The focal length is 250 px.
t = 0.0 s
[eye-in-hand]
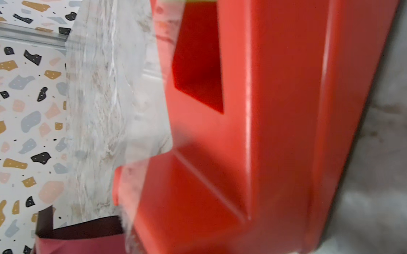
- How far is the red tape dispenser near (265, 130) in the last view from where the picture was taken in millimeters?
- About 58 mm
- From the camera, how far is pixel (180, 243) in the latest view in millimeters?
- About 63 mm
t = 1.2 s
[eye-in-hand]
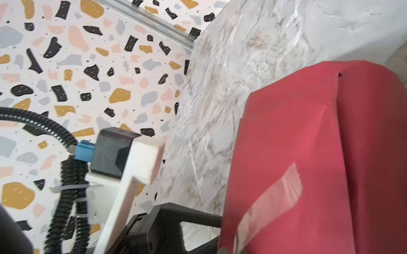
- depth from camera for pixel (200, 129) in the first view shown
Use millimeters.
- About 78 mm
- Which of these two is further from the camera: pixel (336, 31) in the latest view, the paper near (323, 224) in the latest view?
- Pixel (336, 31) in the latest view
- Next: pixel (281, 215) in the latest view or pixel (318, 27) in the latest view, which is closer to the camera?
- Pixel (281, 215) in the latest view
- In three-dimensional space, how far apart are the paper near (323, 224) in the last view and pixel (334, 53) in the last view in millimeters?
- About 197 mm
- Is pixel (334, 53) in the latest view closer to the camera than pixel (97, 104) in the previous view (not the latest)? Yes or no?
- Yes
